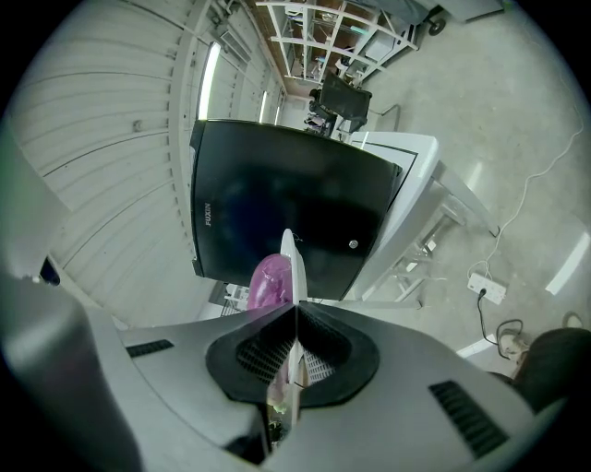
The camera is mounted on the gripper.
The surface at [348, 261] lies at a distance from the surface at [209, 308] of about 7.296 metres.
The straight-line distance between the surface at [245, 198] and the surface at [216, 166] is 0.097 metres.
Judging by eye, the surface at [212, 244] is 0.340 metres from the camera.
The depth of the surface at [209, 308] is 5.309 metres.
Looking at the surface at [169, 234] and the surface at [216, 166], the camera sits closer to the surface at [216, 166].
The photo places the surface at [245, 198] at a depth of 0.297 metres.
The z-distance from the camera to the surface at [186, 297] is 2.438 metres.
